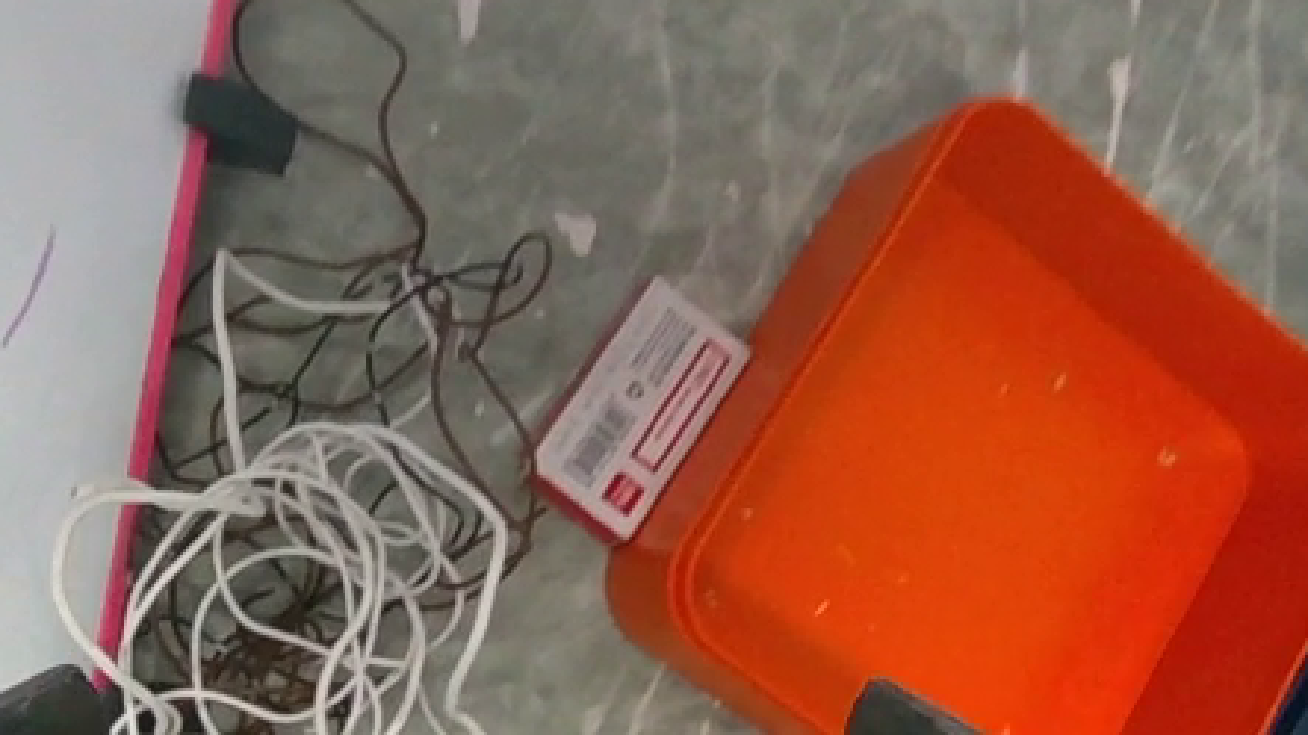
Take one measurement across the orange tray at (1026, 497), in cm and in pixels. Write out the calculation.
True size ≈ 19.3 cm
Opposite edges: (754, 332), (1298, 670)
Size in pixels = sqrt((1298 - 754)^2 + (670 - 332)^2) = 640 px
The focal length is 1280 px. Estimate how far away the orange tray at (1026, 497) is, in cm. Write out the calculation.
Depth = focal length * true size / size in pixels = 1280 * 19.3 / 640 = 38.6 cm
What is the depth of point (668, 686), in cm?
38.9
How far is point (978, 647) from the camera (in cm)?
41.4
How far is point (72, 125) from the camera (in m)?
0.29
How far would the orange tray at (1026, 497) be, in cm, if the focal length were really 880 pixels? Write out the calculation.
Depth = focal length * true size / size in pixels = 880 * 19.3 / 640 = 26.5 cm
